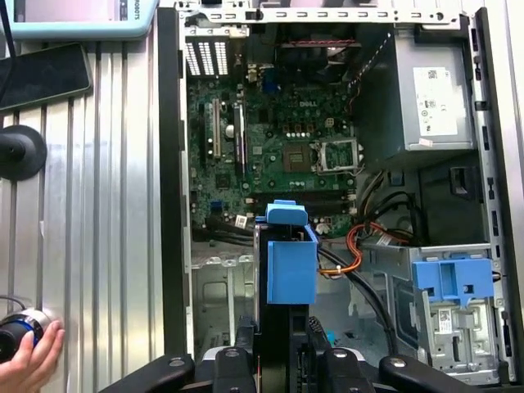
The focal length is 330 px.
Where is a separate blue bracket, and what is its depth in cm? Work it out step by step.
Position in the image: (459, 282)
Opposite edges: (451, 260), (454, 301)
Span in the image = √((454 - 451)² + (301 - 260)²) = 41 px
Actual span ≈ 4.1 cm
Depth = focal length · actual span / span in the image = 330 · 4.1 / 41 = 33.0 cm
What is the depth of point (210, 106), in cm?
47.9
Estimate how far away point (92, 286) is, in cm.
46.4
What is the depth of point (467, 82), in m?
0.357
